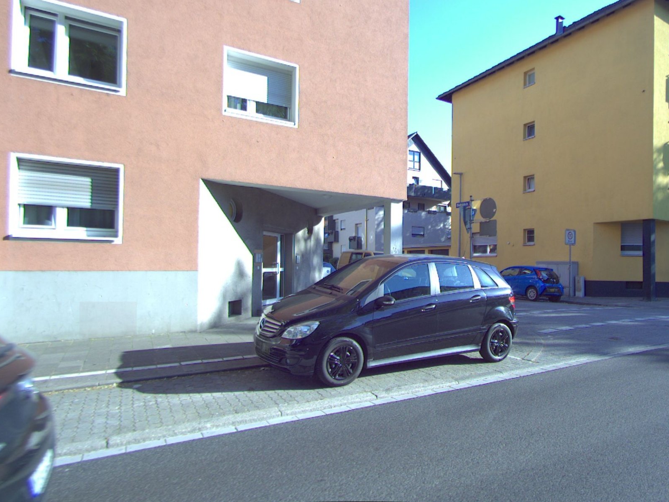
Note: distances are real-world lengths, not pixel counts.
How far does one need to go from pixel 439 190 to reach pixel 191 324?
4025 centimetres

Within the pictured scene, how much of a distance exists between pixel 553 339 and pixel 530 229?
50.7ft

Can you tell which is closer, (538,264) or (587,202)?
(538,264)

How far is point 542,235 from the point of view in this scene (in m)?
20.9

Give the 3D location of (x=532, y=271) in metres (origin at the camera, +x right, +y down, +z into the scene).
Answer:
(8.33, 0.83, 16.85)

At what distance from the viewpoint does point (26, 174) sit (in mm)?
7446

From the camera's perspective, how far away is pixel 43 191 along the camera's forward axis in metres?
7.54

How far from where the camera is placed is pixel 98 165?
791cm

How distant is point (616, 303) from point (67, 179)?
57.1ft

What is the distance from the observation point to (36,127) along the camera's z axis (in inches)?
289

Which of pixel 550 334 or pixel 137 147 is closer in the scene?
pixel 137 147

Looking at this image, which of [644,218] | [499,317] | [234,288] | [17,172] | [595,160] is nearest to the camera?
[499,317]

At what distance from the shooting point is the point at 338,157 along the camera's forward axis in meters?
9.90

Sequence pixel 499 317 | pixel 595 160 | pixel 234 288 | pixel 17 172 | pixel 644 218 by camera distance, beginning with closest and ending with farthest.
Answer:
1. pixel 499 317
2. pixel 17 172
3. pixel 234 288
4. pixel 644 218
5. pixel 595 160

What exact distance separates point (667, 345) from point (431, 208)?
125 feet

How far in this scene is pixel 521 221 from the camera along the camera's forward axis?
22.2m

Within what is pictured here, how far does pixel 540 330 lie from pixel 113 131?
950 cm

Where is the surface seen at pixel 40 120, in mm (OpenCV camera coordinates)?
(-5001, -2139, 7385)

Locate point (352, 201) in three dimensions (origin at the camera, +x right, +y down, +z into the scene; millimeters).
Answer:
(530, -1408, 12094)

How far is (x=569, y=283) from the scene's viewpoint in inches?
754

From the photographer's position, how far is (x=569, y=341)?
7751mm

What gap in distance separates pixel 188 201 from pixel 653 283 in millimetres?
20028

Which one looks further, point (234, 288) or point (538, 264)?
point (538, 264)
